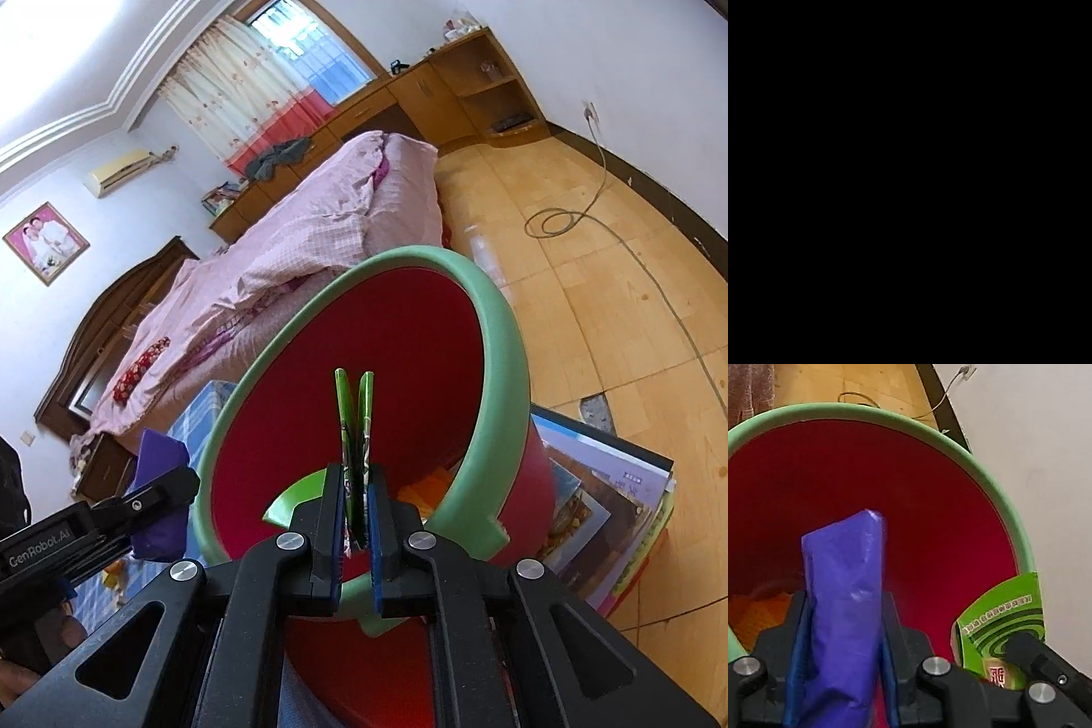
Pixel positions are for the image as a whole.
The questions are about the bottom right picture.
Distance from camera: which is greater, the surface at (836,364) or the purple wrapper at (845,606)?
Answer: the surface at (836,364)
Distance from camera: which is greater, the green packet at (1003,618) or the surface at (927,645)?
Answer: the green packet at (1003,618)
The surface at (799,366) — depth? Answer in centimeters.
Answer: about 131.5 centimeters
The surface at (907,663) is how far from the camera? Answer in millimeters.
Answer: about 85 millimeters
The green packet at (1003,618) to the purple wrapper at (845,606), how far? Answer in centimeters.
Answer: about 11.9 centimeters
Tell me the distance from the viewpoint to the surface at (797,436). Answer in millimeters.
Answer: about 230 millimeters
